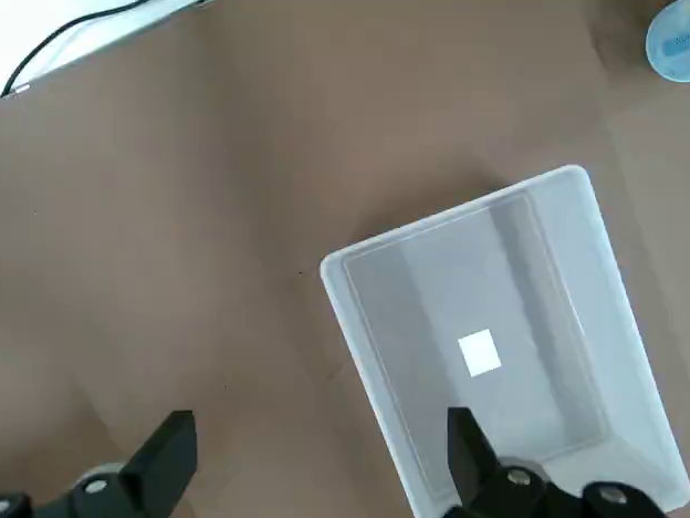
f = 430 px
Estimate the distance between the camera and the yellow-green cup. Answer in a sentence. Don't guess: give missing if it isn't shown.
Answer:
missing
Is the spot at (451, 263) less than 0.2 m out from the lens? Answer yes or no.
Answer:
No.
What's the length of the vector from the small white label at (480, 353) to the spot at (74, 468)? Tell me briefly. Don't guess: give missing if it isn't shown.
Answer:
Around 0.485 m.
